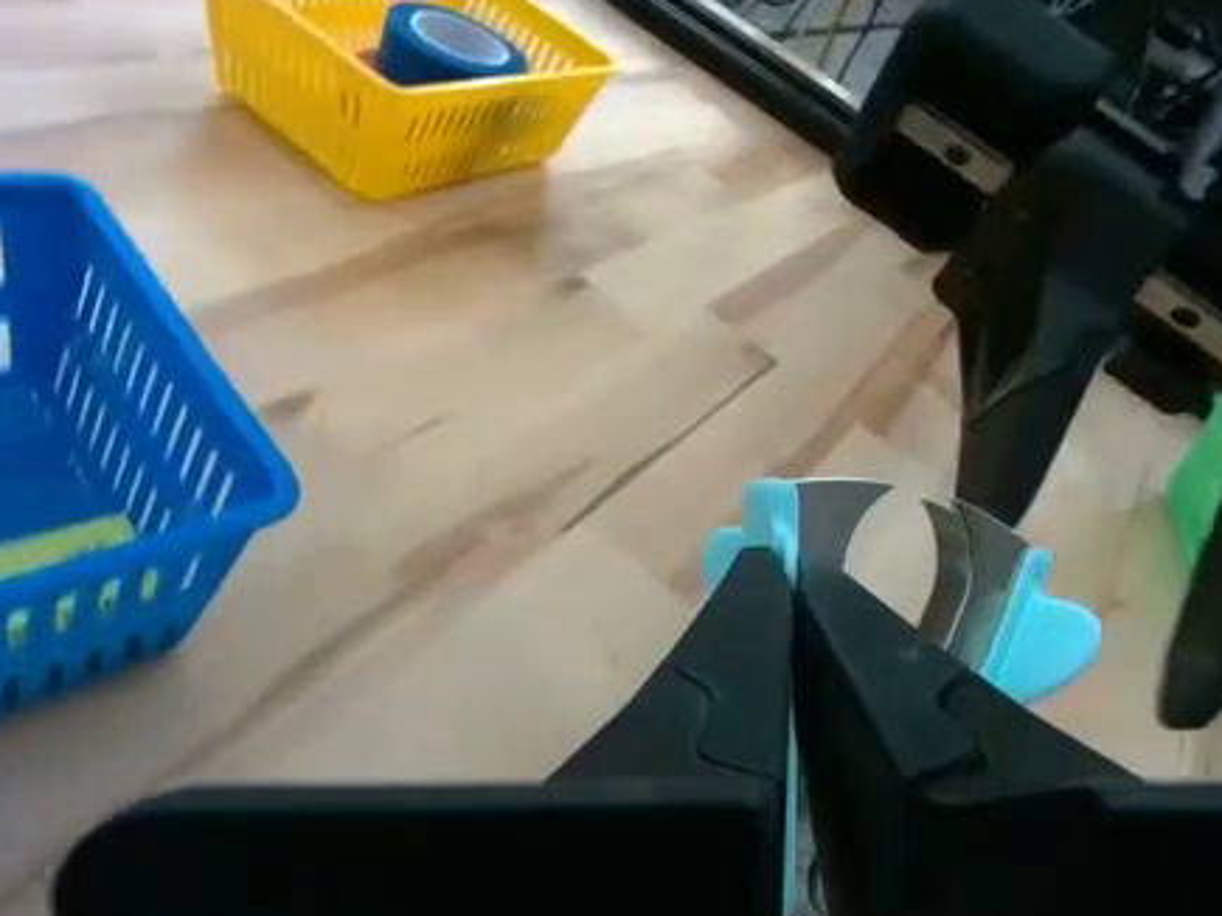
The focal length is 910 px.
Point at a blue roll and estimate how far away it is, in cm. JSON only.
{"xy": [445, 46], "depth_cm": 39.5}
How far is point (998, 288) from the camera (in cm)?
19.4
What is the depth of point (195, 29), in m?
0.43
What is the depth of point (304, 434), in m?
0.28
